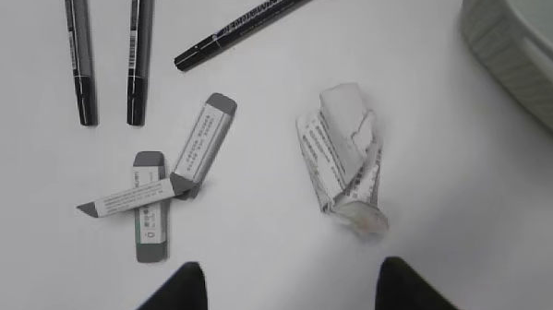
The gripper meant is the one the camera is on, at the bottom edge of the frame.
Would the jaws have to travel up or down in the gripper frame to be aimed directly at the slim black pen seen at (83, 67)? up
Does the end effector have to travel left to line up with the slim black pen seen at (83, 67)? yes
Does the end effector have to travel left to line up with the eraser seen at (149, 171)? yes
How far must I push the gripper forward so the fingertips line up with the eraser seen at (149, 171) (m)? about 0.149 m
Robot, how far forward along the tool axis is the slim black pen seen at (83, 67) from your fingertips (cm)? about 17.7 cm
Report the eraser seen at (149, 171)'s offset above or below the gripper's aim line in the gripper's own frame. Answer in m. 0.020 m down
